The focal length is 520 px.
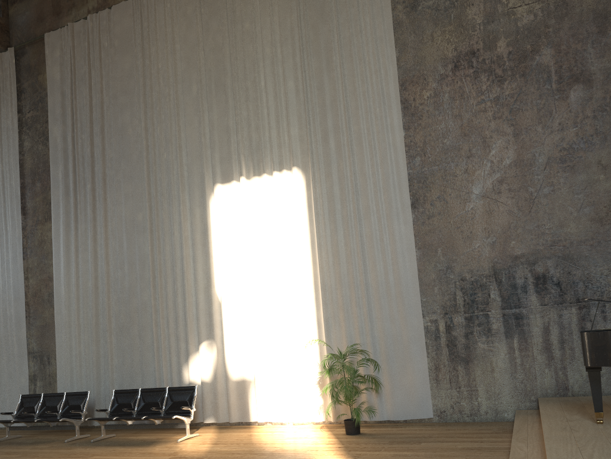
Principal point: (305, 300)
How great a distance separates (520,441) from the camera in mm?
5623

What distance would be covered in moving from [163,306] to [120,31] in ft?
19.0

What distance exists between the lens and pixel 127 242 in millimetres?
10466

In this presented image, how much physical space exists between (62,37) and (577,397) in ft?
40.3

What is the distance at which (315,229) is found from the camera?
8833mm

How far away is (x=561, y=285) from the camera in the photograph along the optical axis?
7.57 m

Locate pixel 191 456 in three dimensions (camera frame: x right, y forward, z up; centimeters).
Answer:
(-153, 708, -210)

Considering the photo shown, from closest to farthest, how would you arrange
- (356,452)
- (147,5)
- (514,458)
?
(514,458), (356,452), (147,5)

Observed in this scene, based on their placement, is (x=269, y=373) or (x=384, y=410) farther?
(x=269, y=373)

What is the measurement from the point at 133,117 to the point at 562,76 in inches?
308

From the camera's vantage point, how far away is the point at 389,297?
8.38 meters

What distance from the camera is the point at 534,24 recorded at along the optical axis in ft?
25.8

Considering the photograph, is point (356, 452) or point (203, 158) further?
point (203, 158)

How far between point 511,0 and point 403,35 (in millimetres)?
1679

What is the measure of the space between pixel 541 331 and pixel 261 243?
4.77 meters

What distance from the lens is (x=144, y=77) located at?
34.5ft

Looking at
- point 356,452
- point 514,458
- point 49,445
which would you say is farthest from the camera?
point 49,445

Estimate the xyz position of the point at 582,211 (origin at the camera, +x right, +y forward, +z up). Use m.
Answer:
(3.96, 7.50, 1.28)

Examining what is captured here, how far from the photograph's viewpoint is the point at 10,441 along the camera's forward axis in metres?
9.81

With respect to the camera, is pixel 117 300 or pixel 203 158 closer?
pixel 203 158

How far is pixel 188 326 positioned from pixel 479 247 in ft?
17.5

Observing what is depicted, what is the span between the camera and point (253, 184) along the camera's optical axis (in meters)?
9.44

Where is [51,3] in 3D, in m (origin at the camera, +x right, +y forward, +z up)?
(-5.76, 11.87, 6.71)
